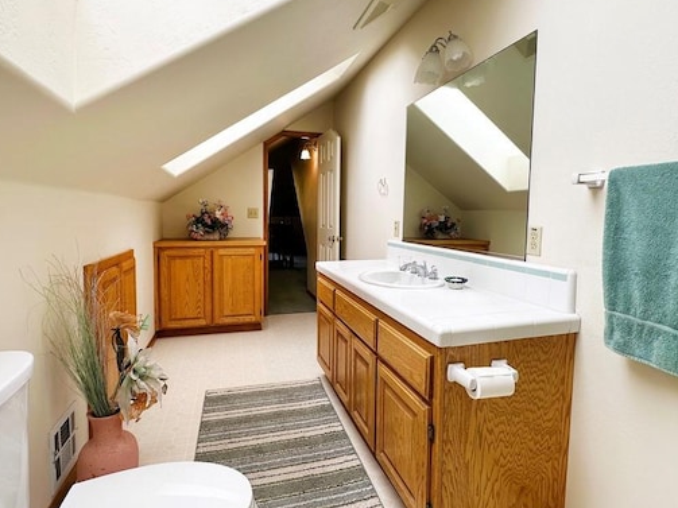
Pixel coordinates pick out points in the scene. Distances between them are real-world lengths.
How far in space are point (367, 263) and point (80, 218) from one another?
1.66 m

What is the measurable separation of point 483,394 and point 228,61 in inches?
56.0

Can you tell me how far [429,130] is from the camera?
2244 millimetres

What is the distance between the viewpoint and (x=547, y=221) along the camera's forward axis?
143 centimetres

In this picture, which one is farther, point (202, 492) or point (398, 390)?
point (398, 390)

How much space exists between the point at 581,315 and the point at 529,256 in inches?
12.1

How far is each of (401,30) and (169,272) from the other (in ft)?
9.06

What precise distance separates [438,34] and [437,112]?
1.43ft

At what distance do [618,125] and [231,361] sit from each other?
2.77 metres

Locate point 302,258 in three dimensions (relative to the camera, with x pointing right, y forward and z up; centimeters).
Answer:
(-89, 880, -8)

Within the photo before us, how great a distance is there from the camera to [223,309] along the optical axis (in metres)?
3.48

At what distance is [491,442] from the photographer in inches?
49.5

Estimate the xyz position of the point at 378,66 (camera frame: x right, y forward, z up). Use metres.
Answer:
(0.32, 2.90, 1.54)

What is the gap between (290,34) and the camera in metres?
1.40

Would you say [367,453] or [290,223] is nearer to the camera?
[367,453]

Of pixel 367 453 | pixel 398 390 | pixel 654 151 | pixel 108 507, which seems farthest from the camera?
pixel 367 453

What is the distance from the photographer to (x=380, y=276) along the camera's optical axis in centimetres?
212

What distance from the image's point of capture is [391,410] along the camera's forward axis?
4.81 ft

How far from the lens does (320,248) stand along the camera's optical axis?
14.5ft

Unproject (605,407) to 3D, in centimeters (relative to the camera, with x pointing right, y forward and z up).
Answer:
(89, 124, -51)

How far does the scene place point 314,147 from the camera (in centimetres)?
472

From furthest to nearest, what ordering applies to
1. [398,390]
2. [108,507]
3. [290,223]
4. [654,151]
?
[290,223] → [398,390] → [654,151] → [108,507]

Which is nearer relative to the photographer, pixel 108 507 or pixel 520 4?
pixel 108 507
